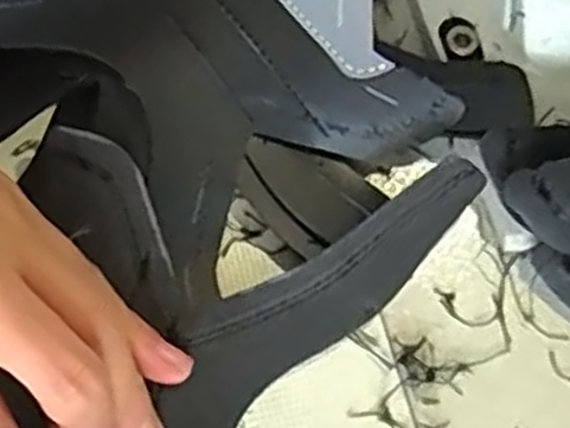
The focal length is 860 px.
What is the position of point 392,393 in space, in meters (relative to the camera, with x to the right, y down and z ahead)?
(0.030, 0.050, 0.262)

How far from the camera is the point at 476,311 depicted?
10.54 inches

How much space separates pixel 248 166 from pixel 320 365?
0.06 m

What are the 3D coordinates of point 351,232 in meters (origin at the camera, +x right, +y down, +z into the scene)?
(0.019, 0.005, 0.256)

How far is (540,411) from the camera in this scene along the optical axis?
261 mm

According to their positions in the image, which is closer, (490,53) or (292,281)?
(292,281)

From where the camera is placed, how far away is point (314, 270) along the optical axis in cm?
25.6

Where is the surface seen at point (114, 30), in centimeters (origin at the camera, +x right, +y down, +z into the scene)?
(-5.2, -5.6, 25.5)

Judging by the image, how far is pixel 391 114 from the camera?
0.858ft

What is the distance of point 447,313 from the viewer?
10.49 inches

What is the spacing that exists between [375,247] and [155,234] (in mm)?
64

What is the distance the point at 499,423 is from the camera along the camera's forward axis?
0.26 meters

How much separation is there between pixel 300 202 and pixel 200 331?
1.88 inches

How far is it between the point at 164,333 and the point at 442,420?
82 millimetres

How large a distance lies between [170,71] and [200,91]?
0.037ft

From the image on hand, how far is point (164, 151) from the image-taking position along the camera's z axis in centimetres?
25.9

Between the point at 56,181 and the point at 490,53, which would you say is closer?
the point at 56,181

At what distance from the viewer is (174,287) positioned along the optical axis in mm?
256

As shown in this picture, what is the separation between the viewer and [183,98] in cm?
25.8

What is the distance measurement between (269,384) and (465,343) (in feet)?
0.19
